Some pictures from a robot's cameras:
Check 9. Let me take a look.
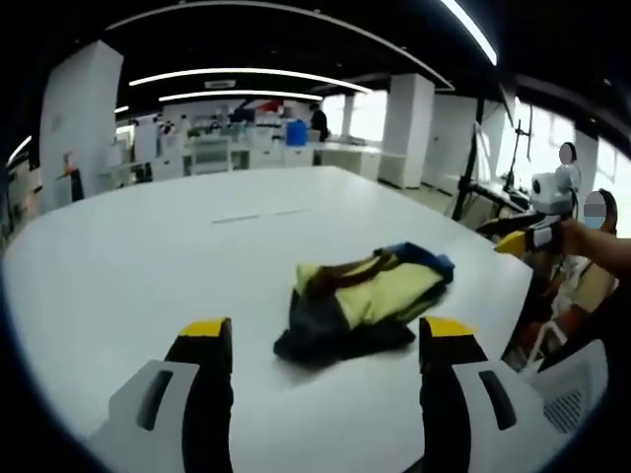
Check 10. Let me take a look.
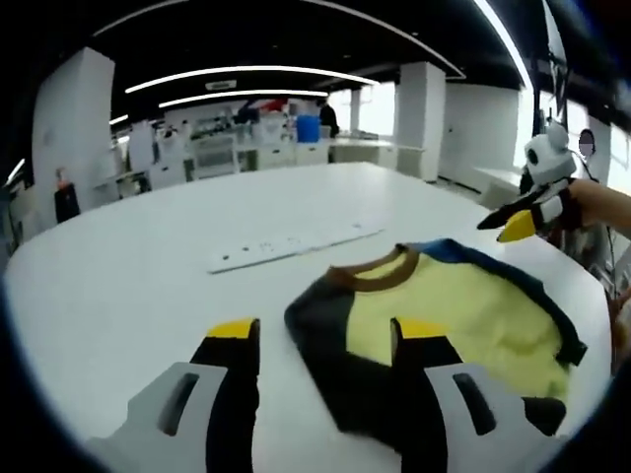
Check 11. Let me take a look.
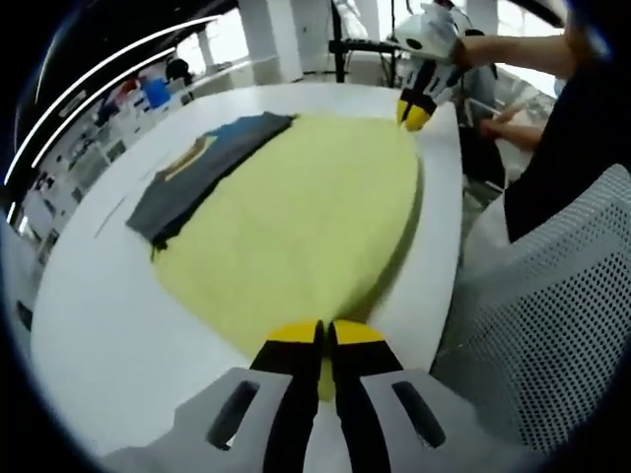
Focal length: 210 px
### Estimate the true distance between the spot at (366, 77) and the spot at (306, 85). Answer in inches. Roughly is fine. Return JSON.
{"result_in": 62}

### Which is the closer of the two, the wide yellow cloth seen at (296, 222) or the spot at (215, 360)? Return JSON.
{"result": "spot at (215, 360)"}

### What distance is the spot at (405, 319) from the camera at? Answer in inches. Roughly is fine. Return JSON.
{"result_in": 5}

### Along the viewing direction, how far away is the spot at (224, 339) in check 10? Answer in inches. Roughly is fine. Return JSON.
{"result_in": 3}

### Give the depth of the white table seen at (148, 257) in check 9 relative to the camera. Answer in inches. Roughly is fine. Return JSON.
{"result_in": 12}

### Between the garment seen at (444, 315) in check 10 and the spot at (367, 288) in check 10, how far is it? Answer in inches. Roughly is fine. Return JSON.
{"result_in": 4}

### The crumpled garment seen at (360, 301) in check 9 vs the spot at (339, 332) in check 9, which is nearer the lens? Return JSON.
{"result": "spot at (339, 332) in check 9"}

